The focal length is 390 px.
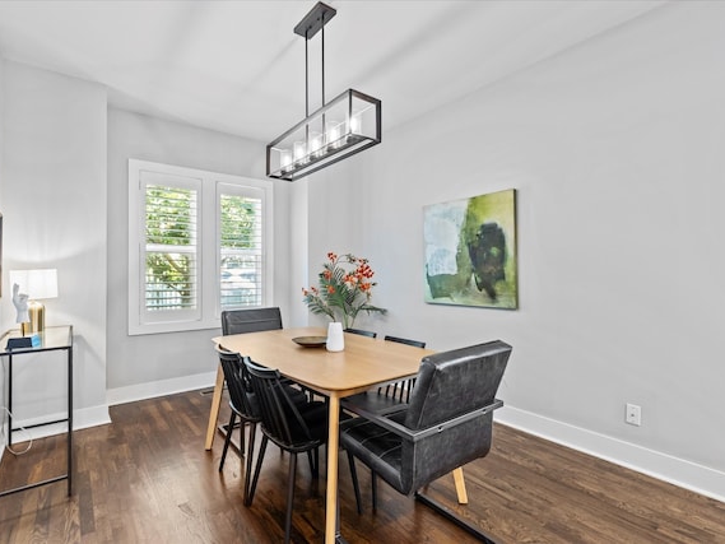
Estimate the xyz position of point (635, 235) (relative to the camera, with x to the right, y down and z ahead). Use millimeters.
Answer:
(1799, -245, 2620)

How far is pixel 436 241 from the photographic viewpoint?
150 inches

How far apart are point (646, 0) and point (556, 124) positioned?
83 cm

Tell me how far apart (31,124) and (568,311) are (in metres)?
4.46

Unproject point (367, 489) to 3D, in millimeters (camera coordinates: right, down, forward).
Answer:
(28, 1288, 2306)

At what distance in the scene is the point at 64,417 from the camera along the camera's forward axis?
3.13m

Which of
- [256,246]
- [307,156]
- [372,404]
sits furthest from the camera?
[256,246]

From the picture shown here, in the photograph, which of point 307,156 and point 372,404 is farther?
point 307,156

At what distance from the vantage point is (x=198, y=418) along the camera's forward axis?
3433 mm

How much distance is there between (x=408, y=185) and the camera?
415 cm

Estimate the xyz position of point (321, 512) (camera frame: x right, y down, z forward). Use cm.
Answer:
(-22, 129, 208)

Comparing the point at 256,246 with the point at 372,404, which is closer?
the point at 372,404

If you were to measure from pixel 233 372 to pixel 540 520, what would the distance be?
6.06ft

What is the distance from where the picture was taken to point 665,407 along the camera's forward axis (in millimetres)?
2490

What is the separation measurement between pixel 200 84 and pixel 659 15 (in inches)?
135

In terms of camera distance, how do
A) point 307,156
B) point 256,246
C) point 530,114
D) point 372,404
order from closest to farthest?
point 372,404, point 307,156, point 530,114, point 256,246

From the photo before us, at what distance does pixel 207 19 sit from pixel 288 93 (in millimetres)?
1101

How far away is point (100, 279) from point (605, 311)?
4048 millimetres

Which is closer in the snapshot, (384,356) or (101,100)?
(384,356)

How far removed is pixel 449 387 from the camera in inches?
61.8

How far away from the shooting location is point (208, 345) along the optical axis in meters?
4.47

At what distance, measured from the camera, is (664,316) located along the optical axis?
2.50 m

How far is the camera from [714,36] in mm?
2310
